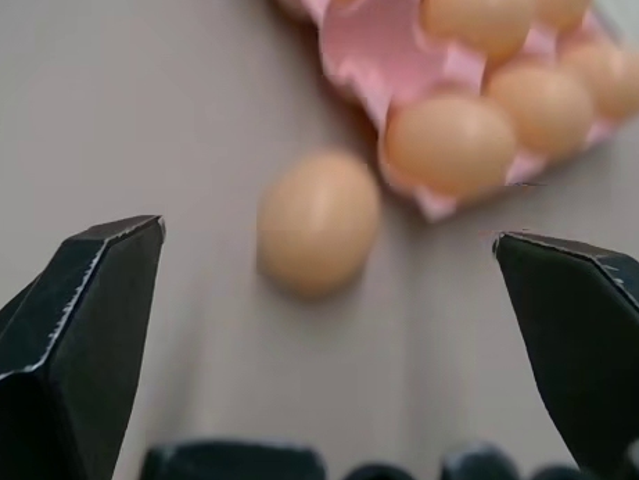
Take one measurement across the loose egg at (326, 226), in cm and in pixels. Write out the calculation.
Actual size ≈ 4.0 cm
Opposite edges: (263, 195), (371, 249)
Apparent size = sqrt((371 - 263)^2 + (249 - 195)^2) = 121 px
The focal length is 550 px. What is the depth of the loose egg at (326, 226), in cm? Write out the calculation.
Distance from the camera = focal length * actual size / apparent size = 550 * 4.0 / 121 = 18.2 cm
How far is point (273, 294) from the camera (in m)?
0.18
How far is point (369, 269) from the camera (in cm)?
20.1
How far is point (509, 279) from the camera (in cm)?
10.1
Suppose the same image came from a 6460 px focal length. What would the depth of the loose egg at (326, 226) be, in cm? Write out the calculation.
Distance from the camera = focal length * actual size / apparent size = 6460 * 4.0 / 121 = 213.6 cm
